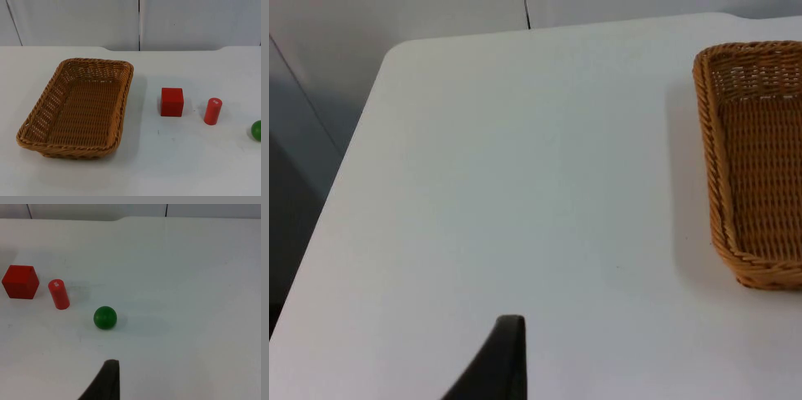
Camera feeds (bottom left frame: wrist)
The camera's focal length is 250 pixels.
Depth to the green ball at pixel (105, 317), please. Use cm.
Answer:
45.0 cm
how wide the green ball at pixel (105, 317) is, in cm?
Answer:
4.3 cm
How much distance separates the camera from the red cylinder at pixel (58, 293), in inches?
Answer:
18.5 in
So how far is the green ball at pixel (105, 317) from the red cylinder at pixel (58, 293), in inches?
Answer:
4.0 in
